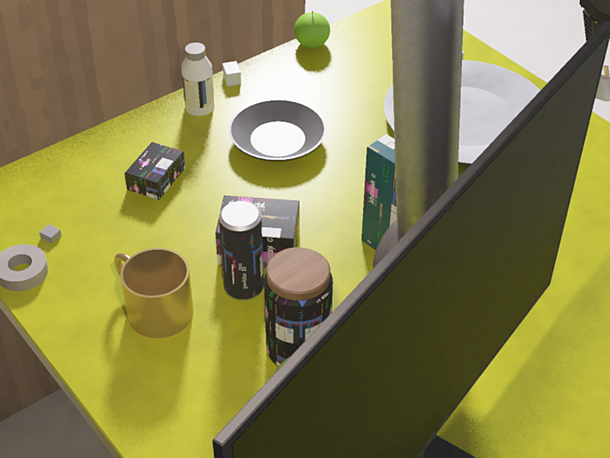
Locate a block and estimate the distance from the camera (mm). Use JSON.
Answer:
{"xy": [50, 233], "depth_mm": 1463}

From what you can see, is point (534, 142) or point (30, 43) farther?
point (30, 43)

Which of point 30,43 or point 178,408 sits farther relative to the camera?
point 30,43

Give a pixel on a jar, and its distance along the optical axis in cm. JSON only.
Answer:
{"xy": [295, 299], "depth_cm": 121.4}

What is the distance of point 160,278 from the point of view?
138.7 cm

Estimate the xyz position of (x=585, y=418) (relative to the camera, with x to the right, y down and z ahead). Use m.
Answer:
(0.333, 0.225, 1.258)

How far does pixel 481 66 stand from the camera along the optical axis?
1.74 meters

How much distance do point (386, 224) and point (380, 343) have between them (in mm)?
603

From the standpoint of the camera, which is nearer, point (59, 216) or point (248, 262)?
point (248, 262)

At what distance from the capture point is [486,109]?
1.68 meters

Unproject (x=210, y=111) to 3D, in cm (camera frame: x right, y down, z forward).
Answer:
(-14.9, -18.5, 167.7)

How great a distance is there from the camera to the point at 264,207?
1.43 meters

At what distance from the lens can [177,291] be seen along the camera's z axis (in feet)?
4.27

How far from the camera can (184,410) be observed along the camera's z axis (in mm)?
1264

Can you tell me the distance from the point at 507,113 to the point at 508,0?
2108 millimetres

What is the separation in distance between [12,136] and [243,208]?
0.80 meters

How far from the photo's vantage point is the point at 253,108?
5.419ft

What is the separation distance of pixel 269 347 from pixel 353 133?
46.4cm

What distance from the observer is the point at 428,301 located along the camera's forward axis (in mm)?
872
